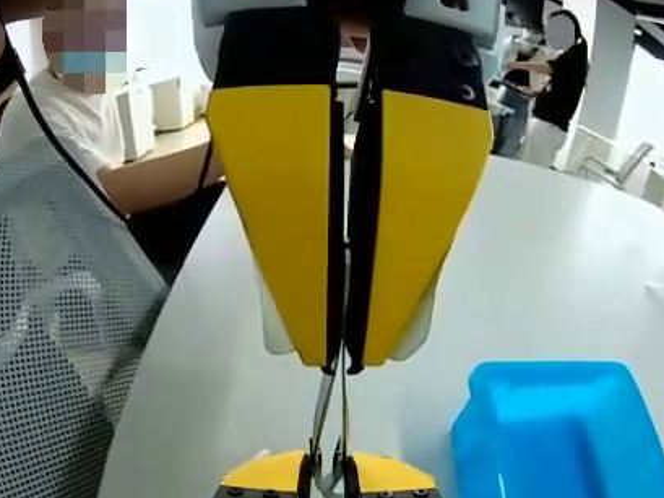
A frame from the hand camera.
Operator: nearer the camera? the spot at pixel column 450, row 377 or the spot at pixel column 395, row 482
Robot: spot at pixel column 395, row 482
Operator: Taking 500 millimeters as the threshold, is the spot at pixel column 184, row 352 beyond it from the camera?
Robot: Nope
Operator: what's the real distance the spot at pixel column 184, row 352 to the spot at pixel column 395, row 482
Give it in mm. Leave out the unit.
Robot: 177
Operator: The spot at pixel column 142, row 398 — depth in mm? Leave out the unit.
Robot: 175
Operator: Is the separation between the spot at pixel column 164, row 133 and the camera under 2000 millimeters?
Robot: Nope
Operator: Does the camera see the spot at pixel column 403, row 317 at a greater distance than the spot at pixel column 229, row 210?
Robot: Nope
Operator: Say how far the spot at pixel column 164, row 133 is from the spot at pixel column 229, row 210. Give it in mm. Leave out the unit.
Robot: 3961
